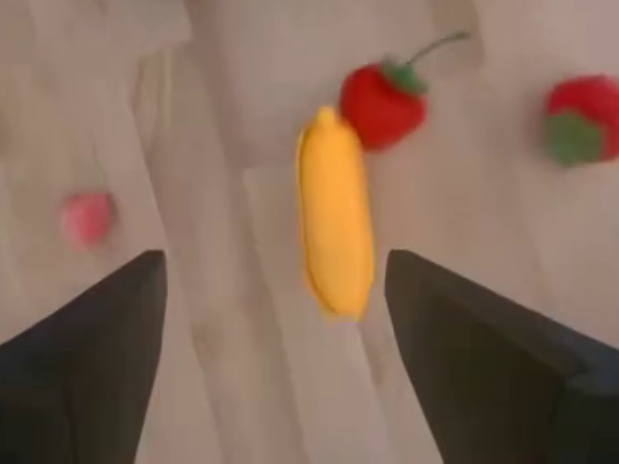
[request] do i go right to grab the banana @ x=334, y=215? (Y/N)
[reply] Y
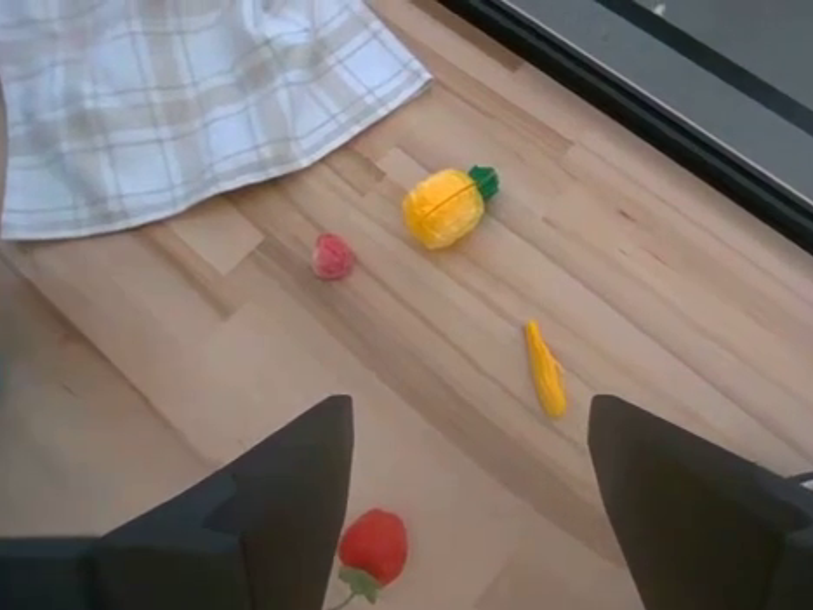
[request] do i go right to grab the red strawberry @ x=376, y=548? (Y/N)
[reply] N
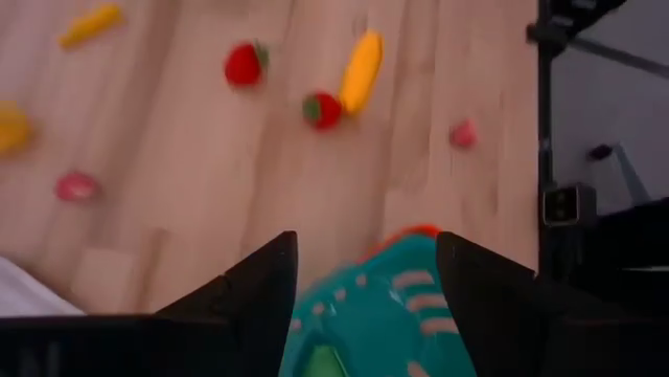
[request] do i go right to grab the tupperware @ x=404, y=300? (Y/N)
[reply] Y
